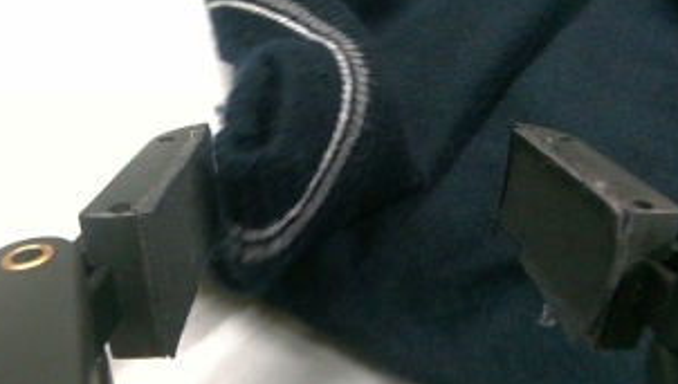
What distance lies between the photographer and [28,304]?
61 millimetres

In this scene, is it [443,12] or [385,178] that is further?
[443,12]

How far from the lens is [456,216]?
0.435 ft

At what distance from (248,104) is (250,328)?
0.176 ft

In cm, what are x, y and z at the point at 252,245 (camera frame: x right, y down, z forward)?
(-1.9, 1.2, 10.7)

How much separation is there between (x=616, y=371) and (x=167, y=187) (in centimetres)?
10.5

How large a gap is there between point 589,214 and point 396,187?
0.057 m

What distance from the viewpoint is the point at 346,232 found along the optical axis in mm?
126

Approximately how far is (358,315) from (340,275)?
0.011m

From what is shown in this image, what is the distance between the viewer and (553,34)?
192 millimetres

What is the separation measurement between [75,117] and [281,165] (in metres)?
0.086

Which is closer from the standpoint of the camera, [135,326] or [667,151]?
[135,326]

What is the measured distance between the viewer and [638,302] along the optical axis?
0.252 ft

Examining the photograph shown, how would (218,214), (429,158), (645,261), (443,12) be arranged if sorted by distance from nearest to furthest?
1. (645,261)
2. (218,214)
3. (429,158)
4. (443,12)

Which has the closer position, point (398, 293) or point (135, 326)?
point (135, 326)

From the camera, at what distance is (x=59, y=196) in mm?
135

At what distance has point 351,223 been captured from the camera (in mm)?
128

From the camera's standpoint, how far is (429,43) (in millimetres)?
174

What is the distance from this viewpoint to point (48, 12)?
18.2cm

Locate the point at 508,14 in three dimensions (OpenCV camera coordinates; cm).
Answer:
(6.5, -6.8, 18.7)

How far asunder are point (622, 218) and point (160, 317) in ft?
0.240

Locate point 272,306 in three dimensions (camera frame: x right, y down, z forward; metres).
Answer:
(-0.015, 0.026, 0.112)

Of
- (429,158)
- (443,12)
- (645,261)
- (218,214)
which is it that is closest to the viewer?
(645,261)
